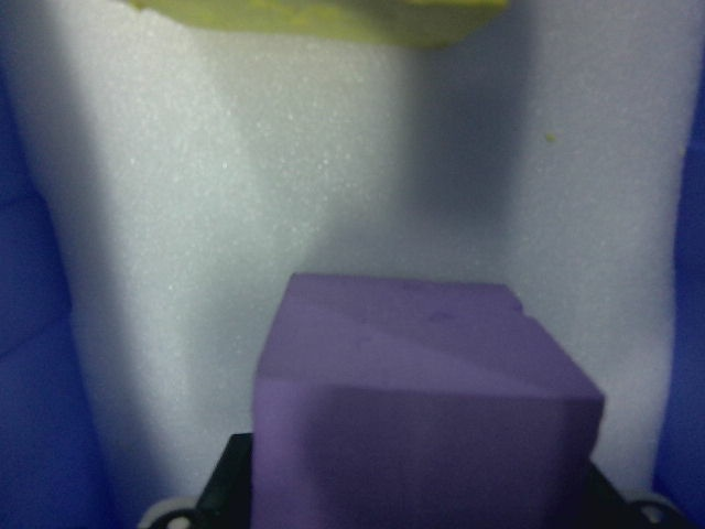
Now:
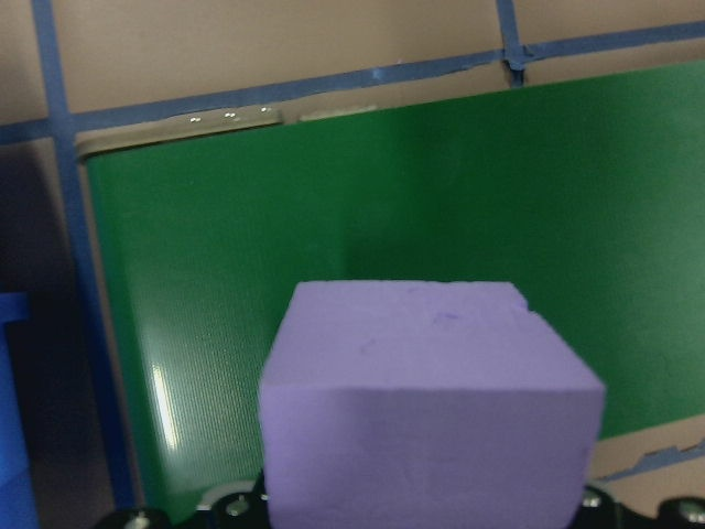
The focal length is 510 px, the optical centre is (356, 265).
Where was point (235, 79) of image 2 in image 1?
out of view
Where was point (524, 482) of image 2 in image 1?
moved
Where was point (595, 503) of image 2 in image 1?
on the gripper
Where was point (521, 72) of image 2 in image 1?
out of view
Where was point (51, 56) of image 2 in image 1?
out of view
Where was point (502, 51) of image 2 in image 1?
out of view
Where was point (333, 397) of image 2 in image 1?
moved
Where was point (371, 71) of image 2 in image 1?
out of view
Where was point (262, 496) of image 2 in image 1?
on the gripper
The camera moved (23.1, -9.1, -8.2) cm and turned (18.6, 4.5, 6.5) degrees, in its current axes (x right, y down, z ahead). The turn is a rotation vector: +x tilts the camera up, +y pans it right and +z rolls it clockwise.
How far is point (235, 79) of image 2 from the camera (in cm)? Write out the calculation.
Match in image 1: out of view, so can't triangulate
Depth by eye ≈ 26.5 cm
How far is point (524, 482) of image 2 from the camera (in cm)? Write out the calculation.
Match in image 1: it moved, so can't triangulate
Depth by eye ≈ 9.9 cm
